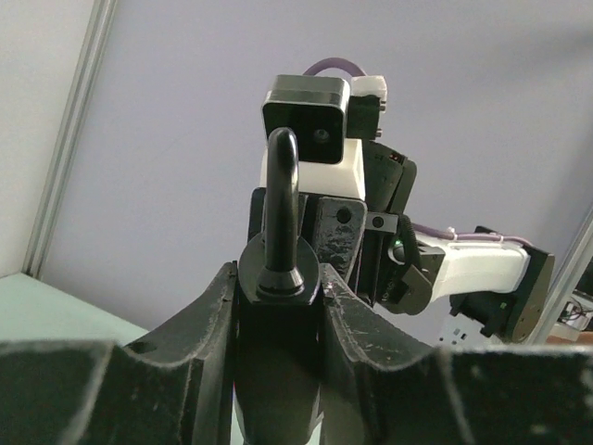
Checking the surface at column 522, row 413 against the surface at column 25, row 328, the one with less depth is the surface at column 522, row 413.
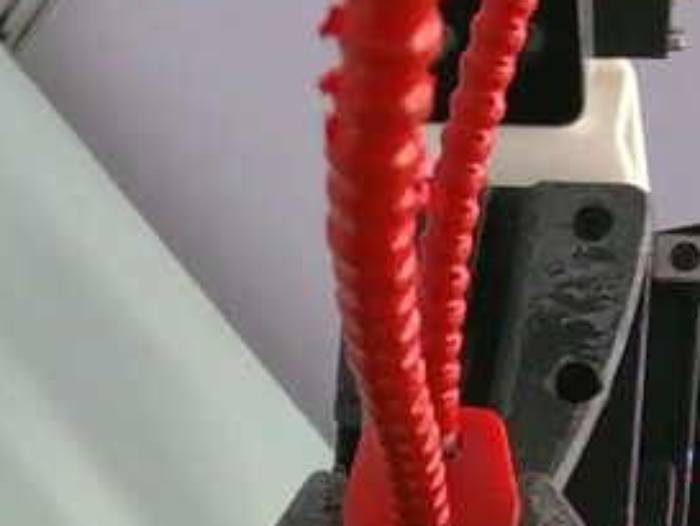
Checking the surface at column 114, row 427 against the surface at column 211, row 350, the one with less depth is the surface at column 114, row 427.
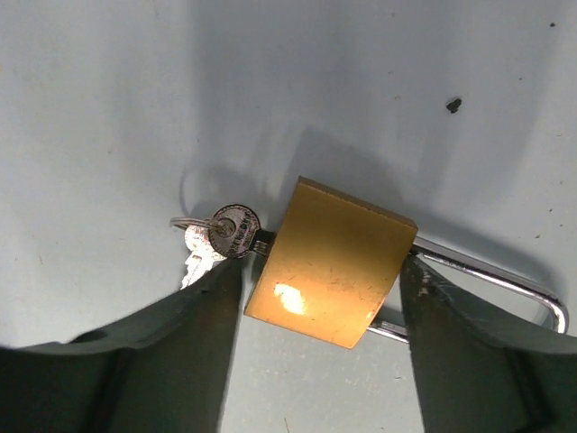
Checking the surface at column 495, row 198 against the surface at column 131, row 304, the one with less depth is the surface at column 495, row 198.
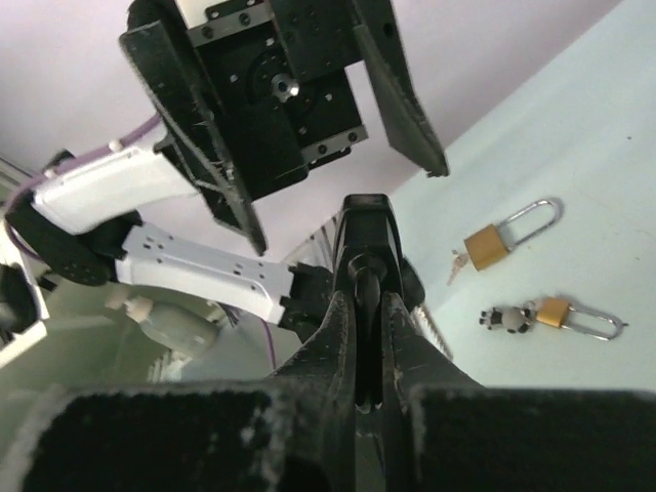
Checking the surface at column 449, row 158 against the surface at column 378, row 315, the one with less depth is the surface at column 378, row 315.
